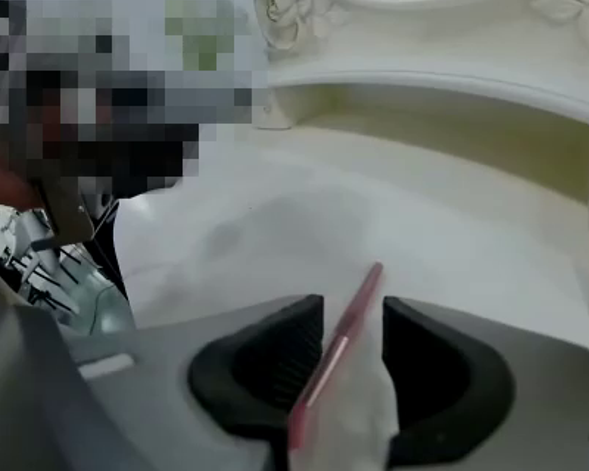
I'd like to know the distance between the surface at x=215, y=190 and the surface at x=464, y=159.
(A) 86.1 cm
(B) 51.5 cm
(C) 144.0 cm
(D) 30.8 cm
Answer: (D) 30.8 cm
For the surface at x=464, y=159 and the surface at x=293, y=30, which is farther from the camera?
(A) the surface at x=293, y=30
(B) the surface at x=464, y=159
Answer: (A) the surface at x=293, y=30
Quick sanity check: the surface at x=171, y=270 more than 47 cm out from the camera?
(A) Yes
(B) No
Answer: (B) No
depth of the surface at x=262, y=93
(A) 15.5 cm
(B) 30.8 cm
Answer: (B) 30.8 cm
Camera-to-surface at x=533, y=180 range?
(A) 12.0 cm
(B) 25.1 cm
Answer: (A) 12.0 cm
